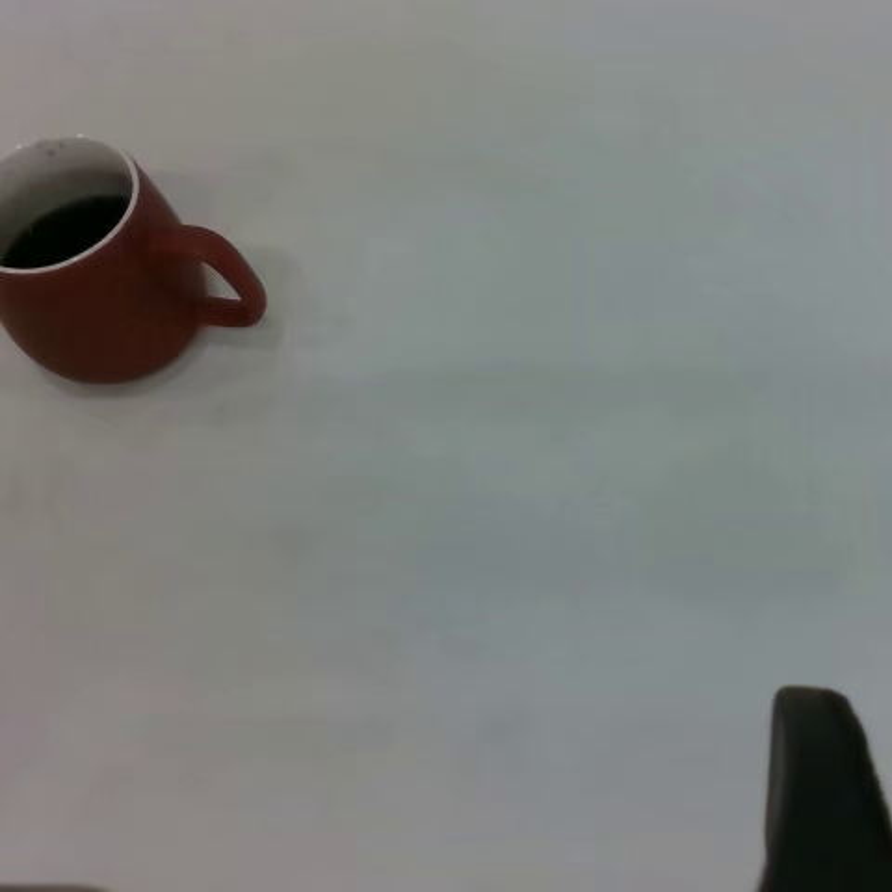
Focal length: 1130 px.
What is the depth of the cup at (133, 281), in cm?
55.5
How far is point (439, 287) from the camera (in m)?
0.598
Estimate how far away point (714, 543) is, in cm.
52.7
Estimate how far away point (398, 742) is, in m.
0.481
